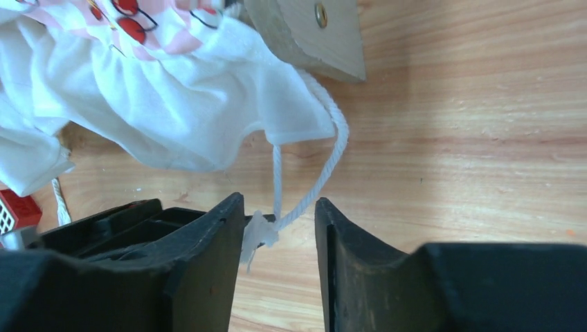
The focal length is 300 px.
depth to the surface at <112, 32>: 16.2 cm.
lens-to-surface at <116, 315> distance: 4.8 cm.
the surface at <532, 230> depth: 20.1 cm.
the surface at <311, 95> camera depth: 16.9 cm.
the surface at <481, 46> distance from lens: 19.9 cm.
